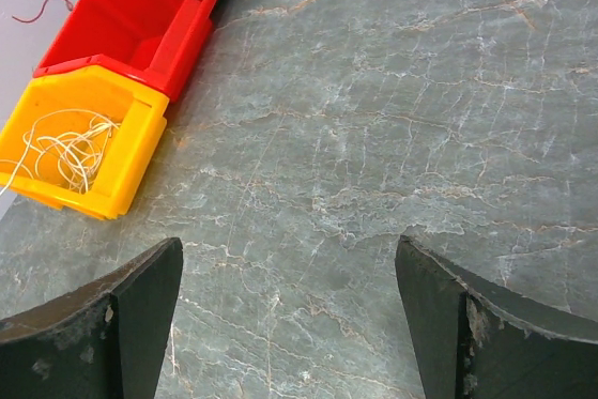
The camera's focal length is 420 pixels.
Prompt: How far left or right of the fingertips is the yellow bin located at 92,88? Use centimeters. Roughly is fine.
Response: 18 centimetres to the left.

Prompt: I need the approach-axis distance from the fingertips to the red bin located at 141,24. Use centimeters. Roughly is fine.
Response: Roughly 38 centimetres.

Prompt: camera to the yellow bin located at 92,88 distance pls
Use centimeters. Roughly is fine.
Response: Roughly 39 centimetres.

